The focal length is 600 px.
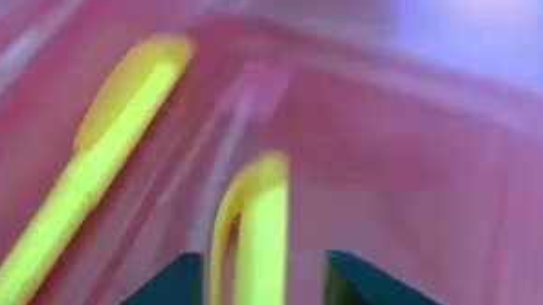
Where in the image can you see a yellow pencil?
[244,280]

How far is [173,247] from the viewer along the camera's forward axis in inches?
5.89

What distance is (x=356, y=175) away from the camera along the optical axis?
0.179 m

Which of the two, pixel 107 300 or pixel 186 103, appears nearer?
pixel 107 300

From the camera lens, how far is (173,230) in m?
0.153

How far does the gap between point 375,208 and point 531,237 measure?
0.046 m

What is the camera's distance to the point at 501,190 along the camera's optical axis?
0.619ft

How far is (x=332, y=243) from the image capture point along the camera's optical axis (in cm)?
16.2

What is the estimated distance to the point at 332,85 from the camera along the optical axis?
0.201 meters

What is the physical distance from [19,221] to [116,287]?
3.0cm

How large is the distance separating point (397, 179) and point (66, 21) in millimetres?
115

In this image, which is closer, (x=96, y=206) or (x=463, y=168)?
(x=96, y=206)

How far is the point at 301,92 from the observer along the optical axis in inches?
7.71

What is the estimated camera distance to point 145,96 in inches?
6.79

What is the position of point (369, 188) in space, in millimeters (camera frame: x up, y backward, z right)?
(-11, -177, 28)

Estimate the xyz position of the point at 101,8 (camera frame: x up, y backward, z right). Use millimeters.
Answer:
(48, -195, -57)

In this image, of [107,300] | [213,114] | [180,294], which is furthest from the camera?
[213,114]

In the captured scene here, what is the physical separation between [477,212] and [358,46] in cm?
7.1
